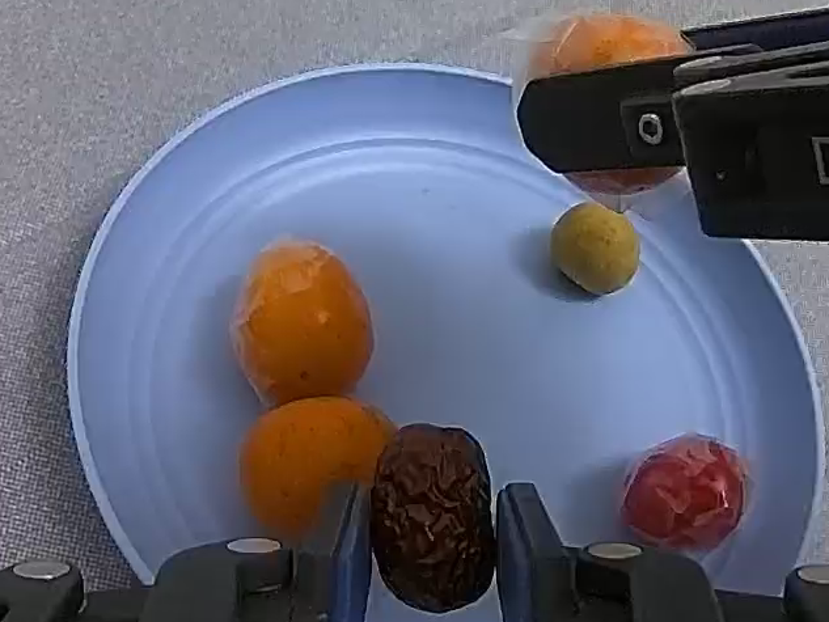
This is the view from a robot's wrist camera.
Cutting away the image from the top down, is the red fruit seen at <688, 491> gone before the small yellow fruit seen at <593, 242>?
No
Dragging the small yellow fruit seen at <593, 242> to the right in the image: away from the centre or toward the centre?
Away from the centre
For a loop over y counting down from height-1 in top-left-origin pixel coordinates, which is reached first, the small yellow fruit seen at <593, 242> or the red fruit seen at <688, 491>?
The red fruit
